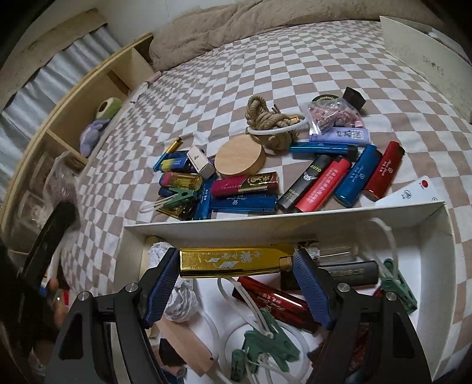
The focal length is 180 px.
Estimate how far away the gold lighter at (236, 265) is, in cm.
12.2
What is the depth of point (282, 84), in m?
0.289
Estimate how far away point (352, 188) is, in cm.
15.0
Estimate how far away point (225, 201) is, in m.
0.211
